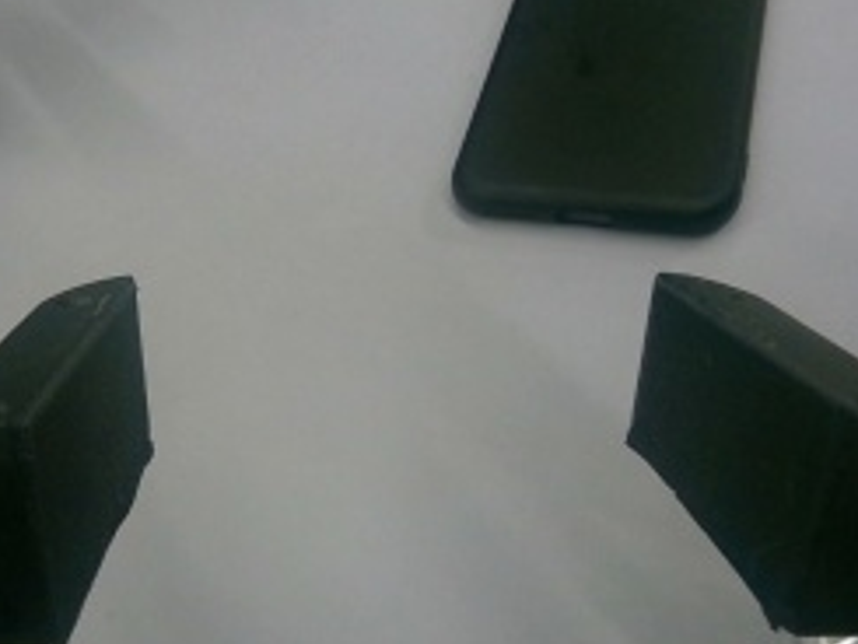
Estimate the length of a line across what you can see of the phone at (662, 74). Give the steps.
Real size ≈ 7.6 cm
Endpoints: (496, 53), (753, 86)
Apparent size = √((753 - 496)² + (86 - 53)²) = 259 px
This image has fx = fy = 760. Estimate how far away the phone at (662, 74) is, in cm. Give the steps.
Depth = focal length × real size / apparent size = 760 × 7.6 / 259 = 22.3 cm
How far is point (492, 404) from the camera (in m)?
0.192
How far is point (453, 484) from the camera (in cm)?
18.4
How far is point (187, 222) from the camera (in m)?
0.258
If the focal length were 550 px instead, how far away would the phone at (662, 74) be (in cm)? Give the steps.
Depth = focal length × real size / apparent size = 550 × 7.6 / 259 = 16.1 cm
